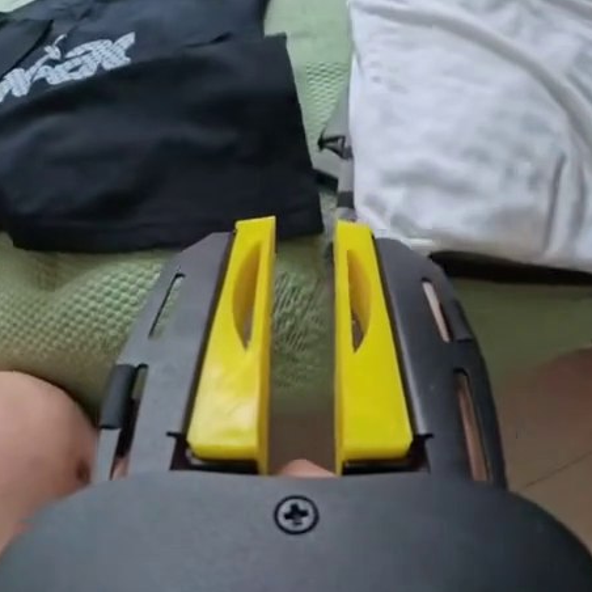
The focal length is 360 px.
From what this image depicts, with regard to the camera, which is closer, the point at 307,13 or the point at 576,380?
the point at 307,13

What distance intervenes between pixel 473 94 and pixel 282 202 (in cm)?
14.4

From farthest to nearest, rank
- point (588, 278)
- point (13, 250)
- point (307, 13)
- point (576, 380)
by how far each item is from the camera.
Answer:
point (576, 380)
point (307, 13)
point (13, 250)
point (588, 278)

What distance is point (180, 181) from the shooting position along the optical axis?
0.223 meters

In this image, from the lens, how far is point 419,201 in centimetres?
18.4

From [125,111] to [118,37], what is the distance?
157 millimetres

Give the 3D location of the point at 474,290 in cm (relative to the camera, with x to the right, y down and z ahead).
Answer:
(11.3, -0.1, 21.5)

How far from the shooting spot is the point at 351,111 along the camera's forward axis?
227mm

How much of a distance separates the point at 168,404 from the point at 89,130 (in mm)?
269

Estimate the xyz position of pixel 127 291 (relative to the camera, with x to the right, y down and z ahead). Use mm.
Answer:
(-105, 0, 216)

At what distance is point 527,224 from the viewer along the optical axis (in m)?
0.180

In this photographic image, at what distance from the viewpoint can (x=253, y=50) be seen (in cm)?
24.8

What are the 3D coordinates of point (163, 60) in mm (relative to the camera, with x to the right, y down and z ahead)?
(-113, -189, 248)

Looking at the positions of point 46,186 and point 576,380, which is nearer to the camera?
point 46,186

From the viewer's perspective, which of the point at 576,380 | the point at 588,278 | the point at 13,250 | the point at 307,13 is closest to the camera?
the point at 588,278

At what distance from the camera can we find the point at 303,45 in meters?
0.276

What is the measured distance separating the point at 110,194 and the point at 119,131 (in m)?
0.057

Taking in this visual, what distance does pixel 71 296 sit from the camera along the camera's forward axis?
219 mm

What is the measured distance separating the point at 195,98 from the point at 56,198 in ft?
0.416

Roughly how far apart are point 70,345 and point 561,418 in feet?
2.572

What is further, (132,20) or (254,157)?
(132,20)

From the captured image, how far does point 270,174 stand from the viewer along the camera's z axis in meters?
0.220

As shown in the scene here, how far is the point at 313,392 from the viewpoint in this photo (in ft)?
0.764
